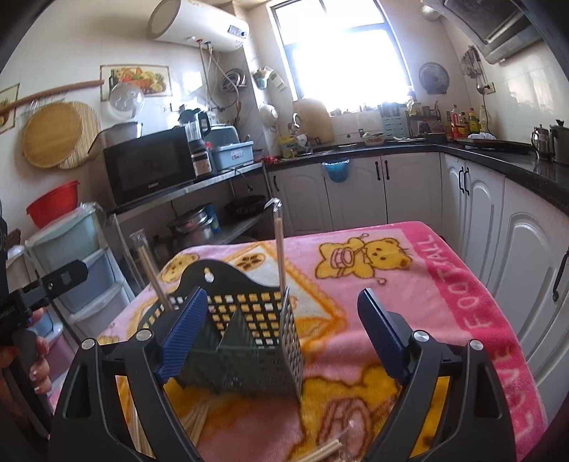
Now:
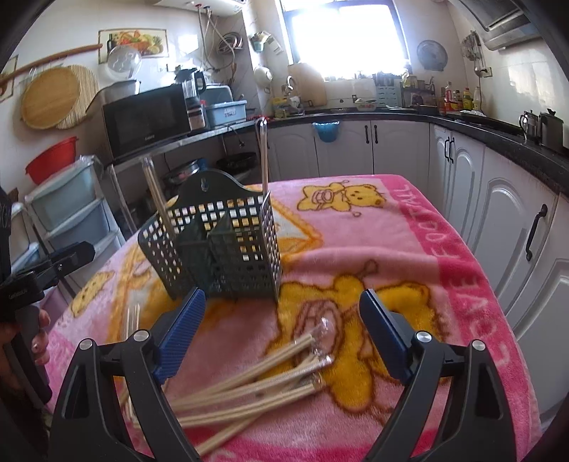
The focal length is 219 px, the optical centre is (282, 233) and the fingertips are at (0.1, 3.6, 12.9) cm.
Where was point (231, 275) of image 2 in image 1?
[247, 376]
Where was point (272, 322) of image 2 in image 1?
[295, 424]
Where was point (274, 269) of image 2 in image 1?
[294, 365]
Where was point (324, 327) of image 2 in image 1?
[352, 430]
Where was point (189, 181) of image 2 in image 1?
[191, 269]
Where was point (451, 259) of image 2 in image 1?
[485, 330]
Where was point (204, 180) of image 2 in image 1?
[208, 270]
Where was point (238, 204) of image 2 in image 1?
[251, 299]
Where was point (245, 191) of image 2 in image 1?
[258, 286]
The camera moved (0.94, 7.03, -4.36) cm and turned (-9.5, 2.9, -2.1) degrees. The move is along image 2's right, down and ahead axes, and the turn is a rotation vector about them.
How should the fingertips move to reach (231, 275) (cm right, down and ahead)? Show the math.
In image 1: (247, 376)
Lens distortion: too large to triangulate
Estimated depth ≈ 25.9 cm
Right of the camera ≈ -6.2 cm
Down from the camera ≈ 5.1 cm
Offset = (right, down, depth) - fingertips = (-6.2, 5.1, 25.9) - (0.1, 3.6, 12.9) = (-6.3, 1.5, 13.0) cm
If I closed now, would that point be between the fingertips? no
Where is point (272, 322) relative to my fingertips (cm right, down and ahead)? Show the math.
In image 1: (295, 424)
Lens distortion: too large to triangulate
Estimated depth ≈ 24.1 cm
Right of the camera ≈ -1.2 cm
Down from the camera ≈ 10.4 cm
Offset = (right, down, depth) - fingertips = (-1.2, 10.4, 24.1) - (0.1, 3.6, 12.9) = (-1.3, 6.8, 11.2) cm
If I closed now, would that point be between the fingertips? no
